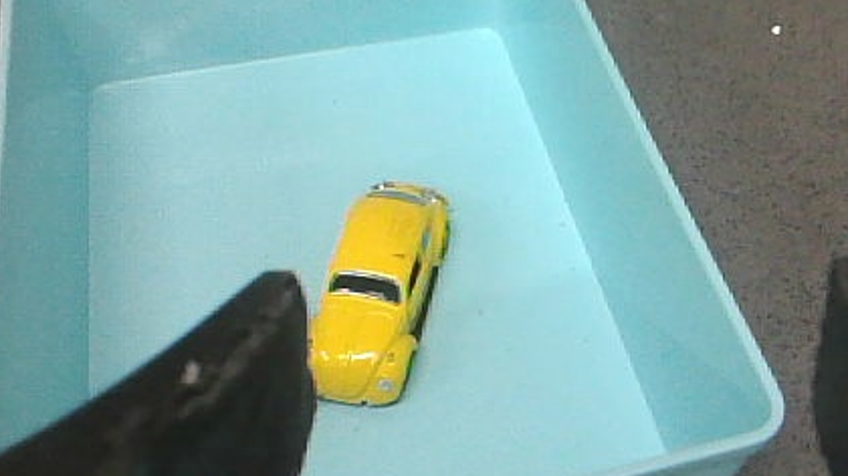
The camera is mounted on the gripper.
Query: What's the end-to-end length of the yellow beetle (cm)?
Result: 10.0
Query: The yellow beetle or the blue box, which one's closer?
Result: yellow beetle
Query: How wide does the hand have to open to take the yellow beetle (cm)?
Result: 4.4
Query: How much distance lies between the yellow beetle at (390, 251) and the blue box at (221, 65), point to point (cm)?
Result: 17.6
